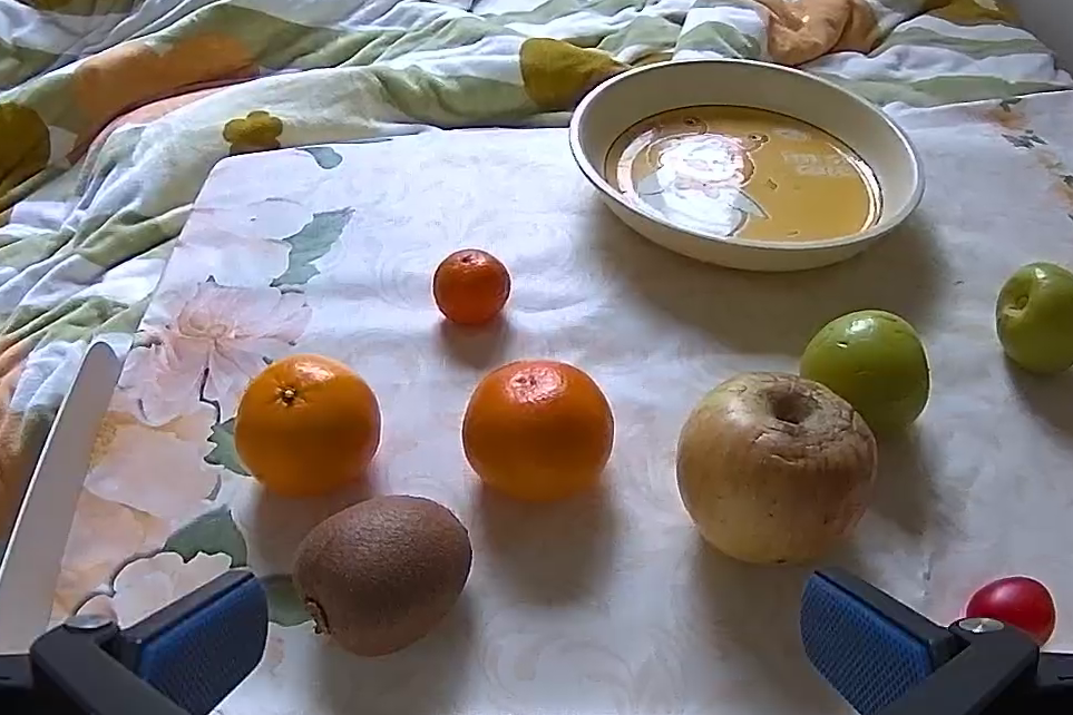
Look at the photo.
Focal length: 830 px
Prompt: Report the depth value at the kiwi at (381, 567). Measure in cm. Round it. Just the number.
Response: 27

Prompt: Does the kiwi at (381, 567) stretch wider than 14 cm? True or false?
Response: False.

